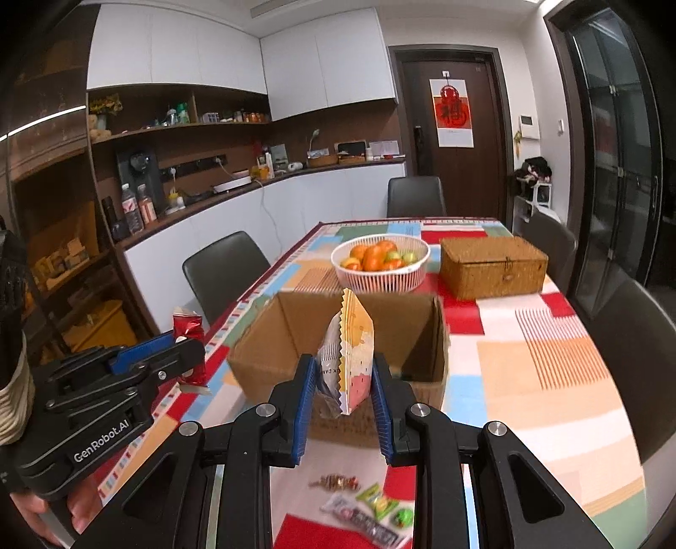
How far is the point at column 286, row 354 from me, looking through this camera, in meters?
Approx. 0.394 meters
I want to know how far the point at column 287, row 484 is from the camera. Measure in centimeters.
Approx. 25.2 centimeters
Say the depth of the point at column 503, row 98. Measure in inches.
Approx. 54.0 inches
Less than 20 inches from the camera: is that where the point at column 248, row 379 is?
Yes
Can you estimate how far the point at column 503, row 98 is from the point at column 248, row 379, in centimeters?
Approx. 246.4 centimeters
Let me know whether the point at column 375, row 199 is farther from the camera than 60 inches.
Yes
